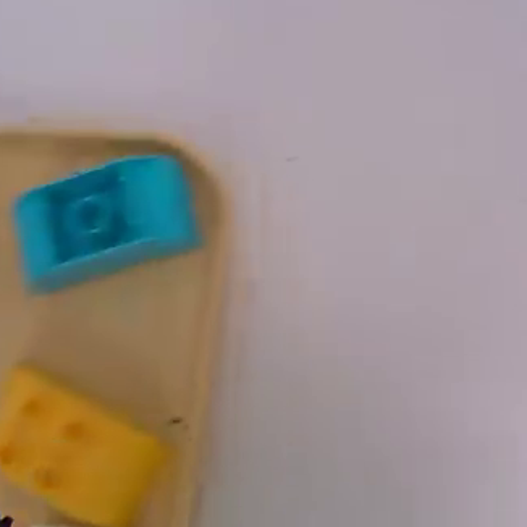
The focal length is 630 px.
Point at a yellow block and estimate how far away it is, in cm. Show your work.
Pixel: (47, 435)
Endpoints: (44, 497), (98, 405)
Apparent span = sqrt((98 - 44)**2 + (497 - 405)**2) = 107 px
Actual span ~ 3.3 cm
Depth = focal length * actual span / apparent span = 630 * 3.3 / 107 = 19.4 cm
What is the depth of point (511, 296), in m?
0.22
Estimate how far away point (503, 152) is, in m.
0.23
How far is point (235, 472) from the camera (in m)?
0.22
